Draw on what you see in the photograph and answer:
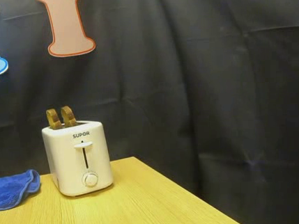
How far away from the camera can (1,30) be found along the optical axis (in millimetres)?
600

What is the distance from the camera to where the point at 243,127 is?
577 mm

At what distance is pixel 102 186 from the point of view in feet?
1.541

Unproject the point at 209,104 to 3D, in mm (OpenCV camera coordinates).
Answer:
(177, -29, 635)

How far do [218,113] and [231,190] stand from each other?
242mm

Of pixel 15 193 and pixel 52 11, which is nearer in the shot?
pixel 15 193

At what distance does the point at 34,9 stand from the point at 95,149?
24.63 inches

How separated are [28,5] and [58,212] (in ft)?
2.555

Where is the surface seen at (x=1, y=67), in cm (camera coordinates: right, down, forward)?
(-45.6, -18.6, 59.7)

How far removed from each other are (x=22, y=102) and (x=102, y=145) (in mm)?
354

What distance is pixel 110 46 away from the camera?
78.6 centimetres

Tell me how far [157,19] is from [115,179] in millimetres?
616

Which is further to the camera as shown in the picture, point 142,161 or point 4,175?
point 142,161

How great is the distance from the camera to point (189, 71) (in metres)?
0.675

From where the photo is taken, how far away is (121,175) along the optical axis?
1.896ft

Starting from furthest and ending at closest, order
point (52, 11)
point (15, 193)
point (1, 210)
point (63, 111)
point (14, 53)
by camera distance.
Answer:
point (52, 11) → point (14, 53) → point (63, 111) → point (15, 193) → point (1, 210)

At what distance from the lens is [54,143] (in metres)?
0.441

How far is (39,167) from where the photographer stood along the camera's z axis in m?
0.645

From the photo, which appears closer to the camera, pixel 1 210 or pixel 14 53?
pixel 1 210

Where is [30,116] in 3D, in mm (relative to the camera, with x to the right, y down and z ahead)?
(-375, 9, 640)

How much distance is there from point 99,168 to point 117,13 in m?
0.666

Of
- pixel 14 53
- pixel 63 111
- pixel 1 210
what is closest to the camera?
pixel 1 210

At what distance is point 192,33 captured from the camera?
0.659 metres
